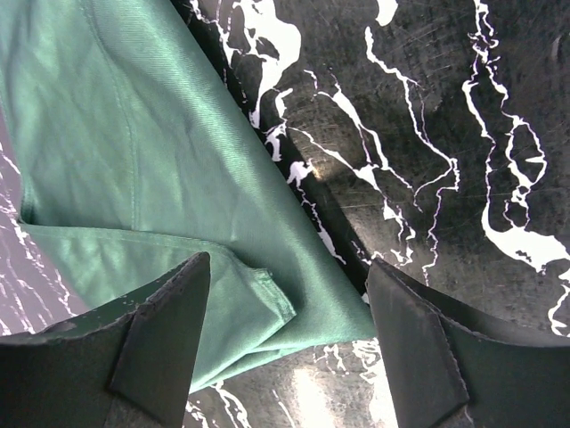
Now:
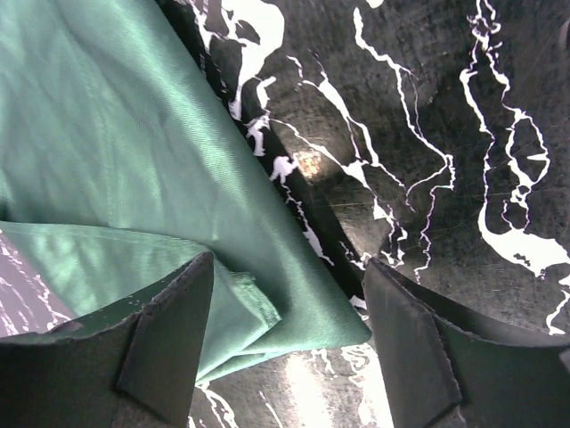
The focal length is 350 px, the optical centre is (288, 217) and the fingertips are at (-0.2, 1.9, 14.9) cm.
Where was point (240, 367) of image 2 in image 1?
[254, 365]
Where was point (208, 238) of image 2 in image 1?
[227, 239]
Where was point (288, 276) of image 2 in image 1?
[303, 273]
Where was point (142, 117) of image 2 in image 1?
[169, 126]
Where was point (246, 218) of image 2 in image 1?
[264, 219]
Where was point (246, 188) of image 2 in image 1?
[264, 191]
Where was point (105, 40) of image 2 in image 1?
[137, 56]
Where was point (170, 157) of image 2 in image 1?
[193, 163]
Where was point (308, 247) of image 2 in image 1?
[322, 246]
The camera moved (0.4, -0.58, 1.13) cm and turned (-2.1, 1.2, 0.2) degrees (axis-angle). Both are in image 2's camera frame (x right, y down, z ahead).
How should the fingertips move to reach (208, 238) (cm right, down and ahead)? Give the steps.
Match in image 1: (227, 239)
Lens distortion: small
Without the rotation = (227, 239) rotated by (2.1, -1.2, -0.2) degrees = (220, 226)
Disparity in x = 220 − 208 = 12 px
Pixels from centre = 220 − 288 = -68 px
Depth = (focal length × move right − pixels from centre × move ahead) ÷ disparity = (350 × 0.4 − (-68) × 1.13) ÷ 12 = (140 − (-76.84)) ÷ 12 = 216.84 ÷ 12 = 18.1 cm
Right of the camera = (x − centre x) × depth ÷ focal length = (208 − 288) × 18.1 ÷ 350 = -4.1 cm
Down from the camera = (y − centre y) × depth ÷ focal length = (238 − 217) × 18.1 ÷ 350 = 1.1 cm
From the fingertips = (right, down, depth) − fingertips = (-4.1, 1.1, 18.1) − (-0.2, 1.9, 14.9) = (-3.9, -0.8, 3.2) cm
Would closing now pinch that exact spot? no
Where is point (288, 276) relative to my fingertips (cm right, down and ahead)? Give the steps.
Match in image 1: (303, 273)
Lens distortion: small
Without the rotation = (303, 273) rotated by (2.1, -1.2, -0.2) degrees = (296, 260)
Disparity in y = 260 − 276 = -16 px
Pixels from centre = 260 − 217 = 43 px
Depth = (focal length × move down − pixels from centre × move ahead) ÷ disparity = (350 × (-0.58) − 43 × 1.13) ÷ (-16) = (-203 − 48.59) ÷ (-16) = -251.59 ÷ (-16) = 15.7 cm
Right of the camera = (x − centre x) × depth ÷ focal length = (288 − 288) × 15.7 ÷ 350 = 0.0 cm
Down from the camera = (y − centre y) × depth ÷ focal length = (276 − 217) × 15.7 ÷ 350 = 2.6 cm
From the fingertips = (right, down, depth) − fingertips = (0.0, 2.6, 15.7) − (-0.2, 1.9, 14.9) = (0.2, 0.7, 0.8) cm
Would closing now pinch that exact spot? maybe
